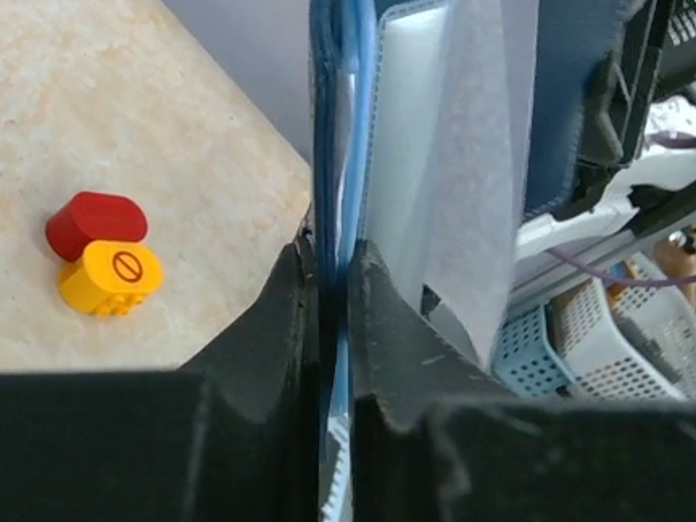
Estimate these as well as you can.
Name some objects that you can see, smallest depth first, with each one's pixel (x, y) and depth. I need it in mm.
yellow toy block: [108, 279], 453 mm
red toy block: [91, 216], 469 mm

